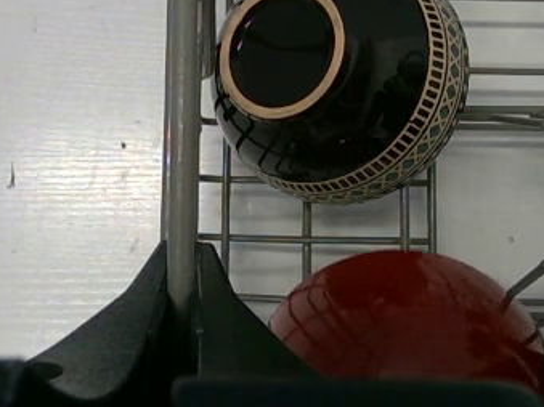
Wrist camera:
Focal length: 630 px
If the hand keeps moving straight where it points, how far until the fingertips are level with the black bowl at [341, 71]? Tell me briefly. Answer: Approximately 9.2 cm.
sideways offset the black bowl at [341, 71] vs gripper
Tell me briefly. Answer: Roughly 5.0 cm right.
